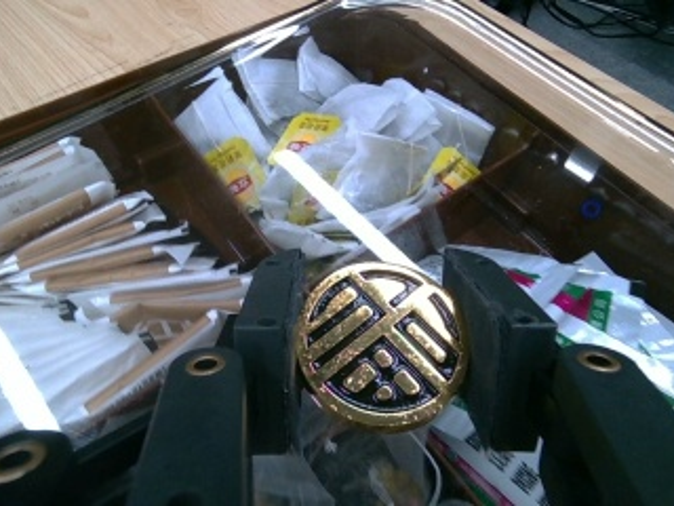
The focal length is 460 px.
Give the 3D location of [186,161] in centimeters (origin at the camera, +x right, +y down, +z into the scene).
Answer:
(-7.3, -4.4, 22.1)

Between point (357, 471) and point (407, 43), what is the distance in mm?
199

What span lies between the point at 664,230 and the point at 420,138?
105 mm

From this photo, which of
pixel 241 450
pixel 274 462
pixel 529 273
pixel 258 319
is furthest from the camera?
pixel 529 273

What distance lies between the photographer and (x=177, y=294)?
15.4cm

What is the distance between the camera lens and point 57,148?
18.6cm

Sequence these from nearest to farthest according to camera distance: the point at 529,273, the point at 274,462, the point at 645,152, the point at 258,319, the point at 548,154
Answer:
the point at 258,319
the point at 274,462
the point at 529,273
the point at 548,154
the point at 645,152

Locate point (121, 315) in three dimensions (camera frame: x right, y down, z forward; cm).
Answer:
(-7.0, 2.0, 14.7)

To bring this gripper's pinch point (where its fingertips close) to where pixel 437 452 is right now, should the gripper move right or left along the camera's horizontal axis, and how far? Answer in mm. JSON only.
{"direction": "right", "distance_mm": 21}

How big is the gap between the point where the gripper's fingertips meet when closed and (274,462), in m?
0.06

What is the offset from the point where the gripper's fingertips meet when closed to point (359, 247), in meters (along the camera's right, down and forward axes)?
(0.000, -0.008, 0.062)

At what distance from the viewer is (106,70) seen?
11.50 inches

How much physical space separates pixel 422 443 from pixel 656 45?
6.039 feet

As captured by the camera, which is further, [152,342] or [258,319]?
[152,342]

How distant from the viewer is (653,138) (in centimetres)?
28.5

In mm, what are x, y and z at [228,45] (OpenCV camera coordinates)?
(-52, -99, 217)

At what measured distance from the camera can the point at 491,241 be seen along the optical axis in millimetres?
228

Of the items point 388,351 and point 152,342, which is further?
point 152,342

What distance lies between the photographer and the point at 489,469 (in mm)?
145

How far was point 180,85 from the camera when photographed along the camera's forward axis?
212 millimetres

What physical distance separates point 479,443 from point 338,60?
0.20 m

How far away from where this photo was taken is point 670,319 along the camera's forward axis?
0.19 metres

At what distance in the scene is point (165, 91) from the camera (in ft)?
0.69

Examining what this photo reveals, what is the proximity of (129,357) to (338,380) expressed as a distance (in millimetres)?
88

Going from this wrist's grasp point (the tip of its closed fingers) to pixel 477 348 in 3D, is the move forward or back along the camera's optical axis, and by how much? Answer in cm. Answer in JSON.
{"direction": "back", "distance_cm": 3.1}

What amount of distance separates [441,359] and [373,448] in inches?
2.29

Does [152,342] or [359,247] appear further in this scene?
[359,247]
